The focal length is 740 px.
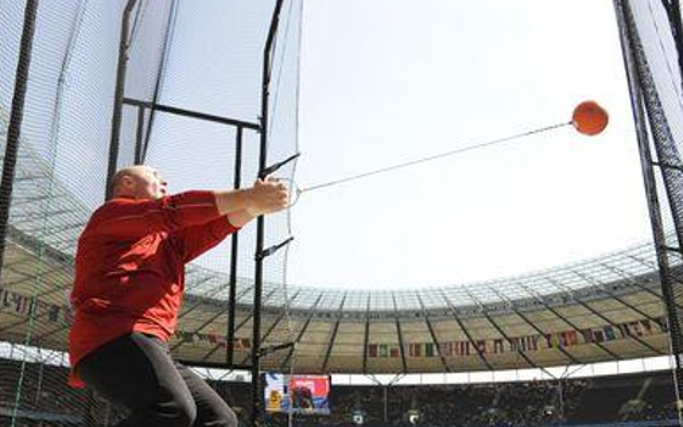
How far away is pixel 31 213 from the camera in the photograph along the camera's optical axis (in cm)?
1699

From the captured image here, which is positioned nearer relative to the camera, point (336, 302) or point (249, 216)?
point (249, 216)

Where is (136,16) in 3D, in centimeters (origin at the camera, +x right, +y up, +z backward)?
(-290, 278, -1058)

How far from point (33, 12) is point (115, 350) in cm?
623

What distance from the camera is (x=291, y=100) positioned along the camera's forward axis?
13217mm

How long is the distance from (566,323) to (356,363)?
13.4 meters

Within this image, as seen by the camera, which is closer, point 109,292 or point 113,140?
point 109,292

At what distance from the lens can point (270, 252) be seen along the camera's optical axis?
37.9 ft

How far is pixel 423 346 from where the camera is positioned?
1634 inches

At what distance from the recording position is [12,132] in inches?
289

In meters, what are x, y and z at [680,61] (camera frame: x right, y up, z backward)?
(3.64, 1.63, -7.86)

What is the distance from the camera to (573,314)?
36.0 metres

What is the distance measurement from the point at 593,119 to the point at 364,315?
107 ft

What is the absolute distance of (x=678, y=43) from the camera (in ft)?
26.3

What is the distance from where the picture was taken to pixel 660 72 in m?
9.46

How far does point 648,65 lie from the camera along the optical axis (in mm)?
9594

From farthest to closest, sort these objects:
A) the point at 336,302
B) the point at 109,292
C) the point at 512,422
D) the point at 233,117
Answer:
the point at 512,422
the point at 336,302
the point at 233,117
the point at 109,292

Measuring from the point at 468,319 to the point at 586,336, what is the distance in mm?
6281

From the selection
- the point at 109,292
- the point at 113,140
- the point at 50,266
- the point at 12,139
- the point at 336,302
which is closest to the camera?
the point at 109,292

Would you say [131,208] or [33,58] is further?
[33,58]

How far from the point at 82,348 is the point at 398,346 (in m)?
40.1

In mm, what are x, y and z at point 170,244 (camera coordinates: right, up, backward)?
(-649, -119, -2810)

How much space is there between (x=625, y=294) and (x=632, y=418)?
40.0 feet
